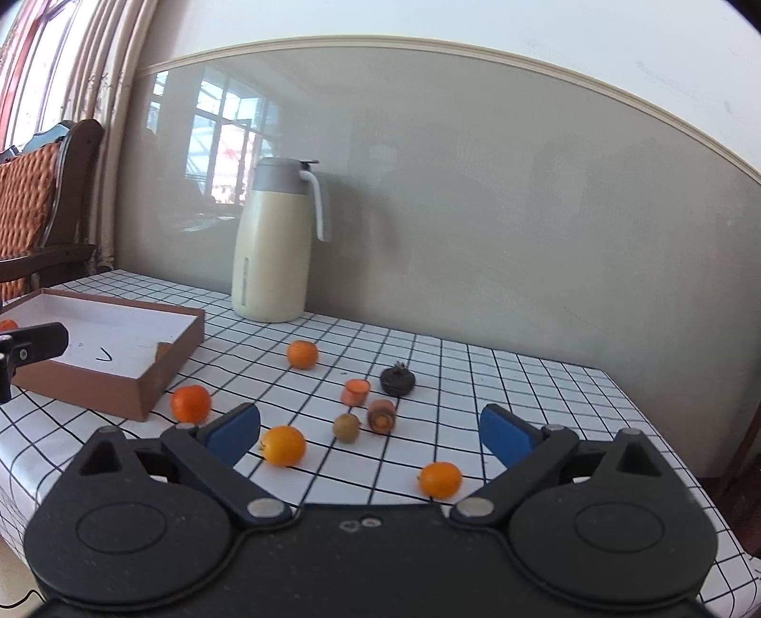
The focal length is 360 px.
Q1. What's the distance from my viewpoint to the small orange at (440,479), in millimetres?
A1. 250 mm.

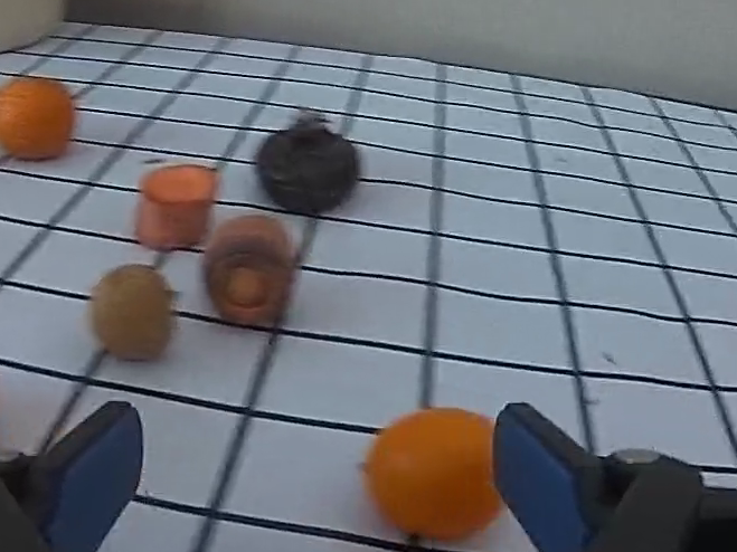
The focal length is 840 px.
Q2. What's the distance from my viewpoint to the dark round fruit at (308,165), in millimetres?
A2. 322 mm.

